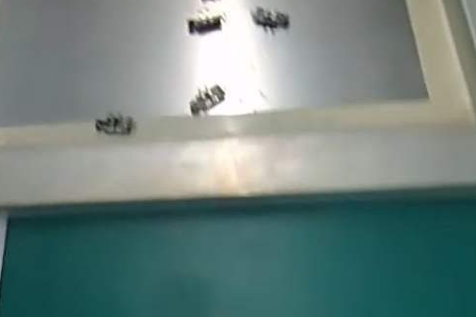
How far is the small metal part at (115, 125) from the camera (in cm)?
35.5
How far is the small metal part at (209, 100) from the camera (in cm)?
36.1
